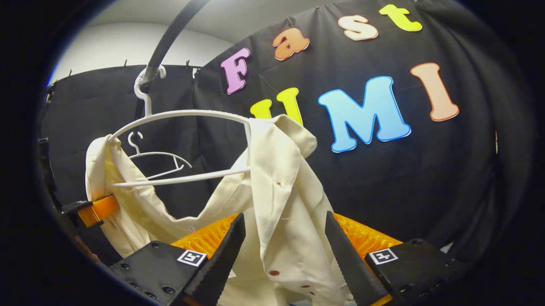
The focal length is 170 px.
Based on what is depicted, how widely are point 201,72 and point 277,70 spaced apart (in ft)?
2.404

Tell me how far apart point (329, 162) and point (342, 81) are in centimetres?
41.4

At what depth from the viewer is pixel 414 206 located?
509 mm

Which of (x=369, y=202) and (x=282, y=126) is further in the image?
(x=369, y=202)

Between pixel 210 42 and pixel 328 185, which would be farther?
pixel 210 42

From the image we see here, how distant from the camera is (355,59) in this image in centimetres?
55.4

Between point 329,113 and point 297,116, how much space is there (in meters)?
0.150

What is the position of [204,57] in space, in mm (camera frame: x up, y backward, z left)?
(1555, -1897, 1035)

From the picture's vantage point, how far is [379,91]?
1.733ft

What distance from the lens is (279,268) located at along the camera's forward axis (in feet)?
0.579

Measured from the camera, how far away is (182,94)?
107.1cm

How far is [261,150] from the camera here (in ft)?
0.552

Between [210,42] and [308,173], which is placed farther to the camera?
[210,42]

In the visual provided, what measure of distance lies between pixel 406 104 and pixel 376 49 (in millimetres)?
320

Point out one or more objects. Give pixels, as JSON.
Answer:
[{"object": "hanger", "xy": [175, 113]}]

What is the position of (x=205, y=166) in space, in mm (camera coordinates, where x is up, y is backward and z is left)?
(-109, -1074, 465)

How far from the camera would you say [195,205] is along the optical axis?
42.21 inches

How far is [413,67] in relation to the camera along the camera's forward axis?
0.411 metres
